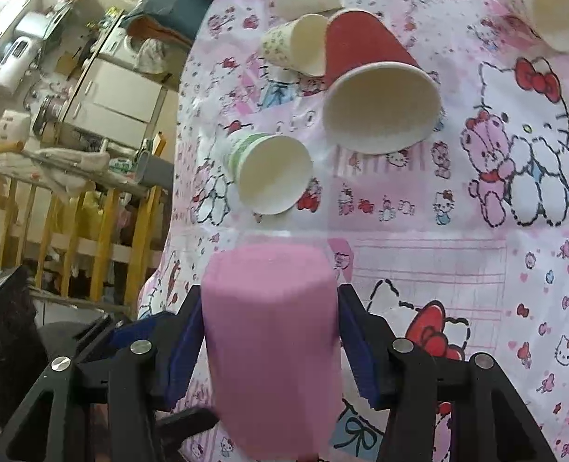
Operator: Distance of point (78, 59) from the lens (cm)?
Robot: 194.5 cm.
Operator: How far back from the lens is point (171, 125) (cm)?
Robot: 199.8 cm.
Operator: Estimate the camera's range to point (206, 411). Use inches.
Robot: 4.8 in.
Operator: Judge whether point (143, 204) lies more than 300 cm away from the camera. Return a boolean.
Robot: False
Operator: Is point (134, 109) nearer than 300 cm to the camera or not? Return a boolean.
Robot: True
